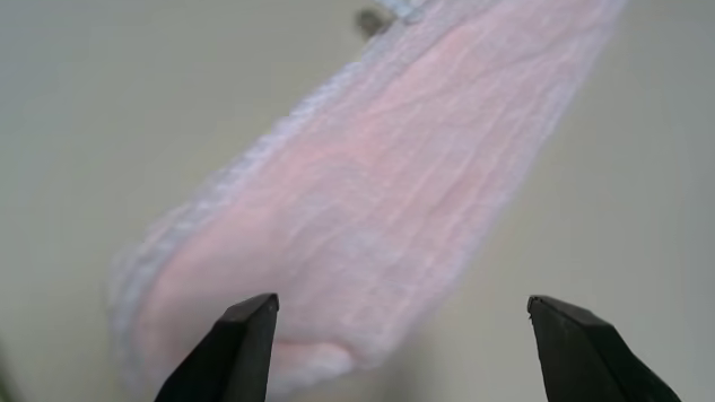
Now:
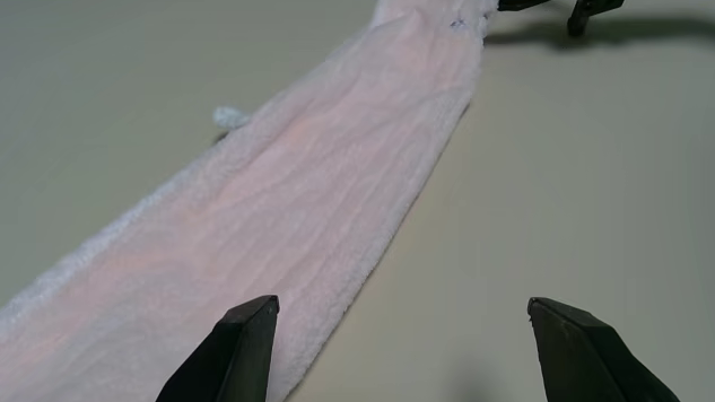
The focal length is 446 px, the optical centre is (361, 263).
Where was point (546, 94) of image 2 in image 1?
[680, 51]
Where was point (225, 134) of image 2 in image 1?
[382, 19]
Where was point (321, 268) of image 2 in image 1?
[474, 192]
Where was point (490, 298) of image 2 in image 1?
[601, 249]
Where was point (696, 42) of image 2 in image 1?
out of view
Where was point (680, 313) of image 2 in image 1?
out of view
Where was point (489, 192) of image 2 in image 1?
[613, 150]
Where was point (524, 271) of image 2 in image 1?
[630, 232]
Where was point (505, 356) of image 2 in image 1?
[606, 297]
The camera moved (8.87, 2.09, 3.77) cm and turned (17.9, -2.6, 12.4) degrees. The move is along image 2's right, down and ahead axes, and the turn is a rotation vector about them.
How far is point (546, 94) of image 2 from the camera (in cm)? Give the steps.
Match in image 1: (680, 51)
Lens distortion: small
Without the rotation = (680, 51) rotated by (-17.9, 2.6, -12.4) degrees = (639, 141)
Disparity in x = 639 - 546 = 93 px
Pixels from centre = 639 - 361 = 278 px
Depth = (focal length * move right - pixels from centre * move ahead) / disparity = (446 * 8.87 - 278 * 3.77) / 93 = (3956.02 - 1048.06) / 93 = 2907.96 / 93 = 31.3 cm
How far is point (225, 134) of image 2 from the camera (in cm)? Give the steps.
Match in image 1: (382, 19)
Lens distortion: small
Without the rotation = (382, 19) rotated by (-17.9, 2.6, -12.4) degrees = (366, 176)
Disparity in x = 366 - 225 = 141 px
Pixels from centre = 366 - 361 = 5 px
Depth = (focal length * move right - pixels from centre * move ahead) / disparity = (446 * 8.87 - 5 * 3.77) / 141 = (3956.02 - 18.85) / 141 = 3937.17 / 141 = 27.9 cm
